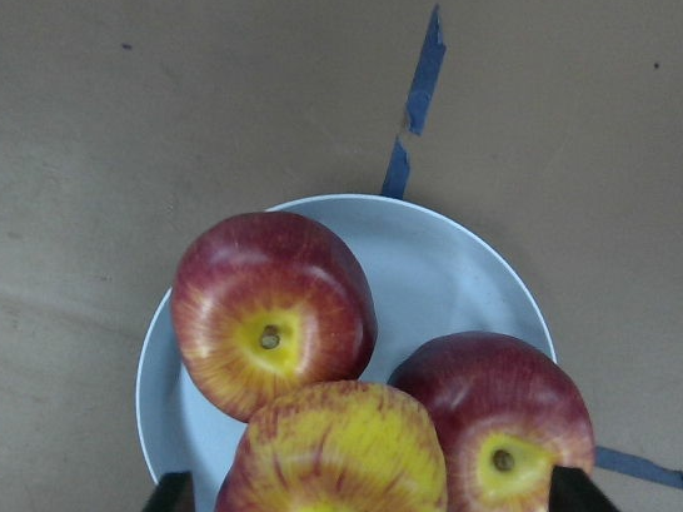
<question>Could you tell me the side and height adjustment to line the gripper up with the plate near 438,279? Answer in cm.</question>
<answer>3.7 centimeters right and 4.7 centimeters up</answer>
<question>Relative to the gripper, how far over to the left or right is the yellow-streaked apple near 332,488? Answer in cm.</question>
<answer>1.0 centimeters left</answer>
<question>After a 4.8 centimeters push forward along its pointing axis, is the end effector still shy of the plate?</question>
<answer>Yes</answer>
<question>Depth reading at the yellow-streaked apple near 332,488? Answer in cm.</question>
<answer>14.5 centimeters</answer>
